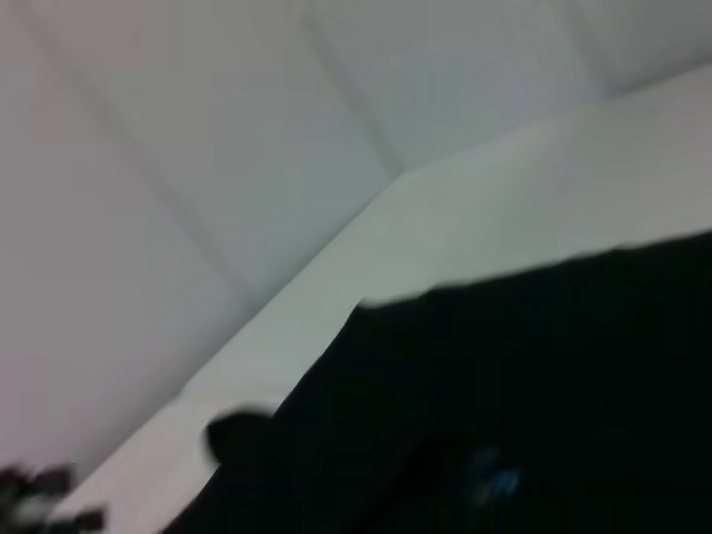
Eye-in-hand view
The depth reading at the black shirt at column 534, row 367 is forty-eight centimetres.
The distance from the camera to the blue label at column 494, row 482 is forty centimetres.
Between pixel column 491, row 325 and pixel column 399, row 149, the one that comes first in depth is pixel column 491, row 325.
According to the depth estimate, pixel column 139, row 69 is ninety-four centimetres from the camera.
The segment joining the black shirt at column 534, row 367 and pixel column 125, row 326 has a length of fifty-nine centimetres.
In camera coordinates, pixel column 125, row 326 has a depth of eighty-eight centimetres.
